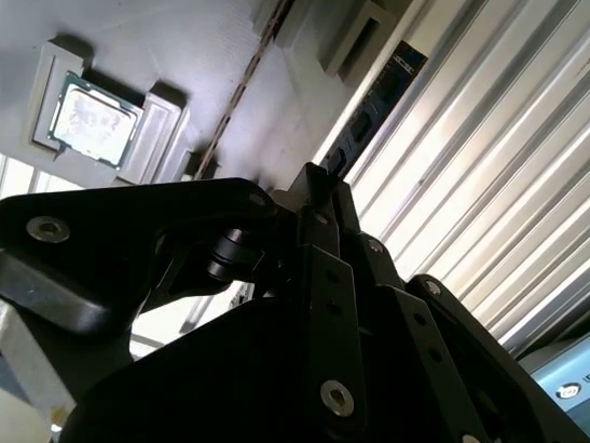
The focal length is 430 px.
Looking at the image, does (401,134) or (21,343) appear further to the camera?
(401,134)

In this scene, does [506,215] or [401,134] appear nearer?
[401,134]

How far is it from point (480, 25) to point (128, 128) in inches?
7.05

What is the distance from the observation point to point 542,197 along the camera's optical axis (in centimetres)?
25.8

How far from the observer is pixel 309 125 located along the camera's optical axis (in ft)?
0.732

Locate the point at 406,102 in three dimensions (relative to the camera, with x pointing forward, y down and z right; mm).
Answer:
(223, -63, 59)

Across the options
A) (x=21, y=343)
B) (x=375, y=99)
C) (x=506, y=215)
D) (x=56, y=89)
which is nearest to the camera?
(x=21, y=343)

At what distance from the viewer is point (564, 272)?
29.2 centimetres

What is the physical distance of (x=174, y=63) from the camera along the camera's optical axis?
0.202 meters

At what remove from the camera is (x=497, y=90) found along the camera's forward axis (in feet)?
0.725

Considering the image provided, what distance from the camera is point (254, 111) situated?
21.7 centimetres

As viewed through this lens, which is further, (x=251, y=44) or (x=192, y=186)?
(x=251, y=44)

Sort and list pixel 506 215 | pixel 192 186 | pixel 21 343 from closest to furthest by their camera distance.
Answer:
pixel 21 343 < pixel 192 186 < pixel 506 215

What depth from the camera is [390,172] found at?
24.6 cm

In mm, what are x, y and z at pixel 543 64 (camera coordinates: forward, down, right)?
(214, -81, 128)

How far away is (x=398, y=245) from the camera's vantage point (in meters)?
0.275

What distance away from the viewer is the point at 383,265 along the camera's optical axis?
11.4 centimetres

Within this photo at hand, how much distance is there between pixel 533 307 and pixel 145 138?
28.7cm

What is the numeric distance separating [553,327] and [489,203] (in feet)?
0.447

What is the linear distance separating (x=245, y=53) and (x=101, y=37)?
0.066m

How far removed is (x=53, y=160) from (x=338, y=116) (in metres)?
0.148

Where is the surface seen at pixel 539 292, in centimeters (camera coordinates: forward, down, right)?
(30.1, 5.0, 17.4)

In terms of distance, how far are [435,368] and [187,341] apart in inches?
1.74
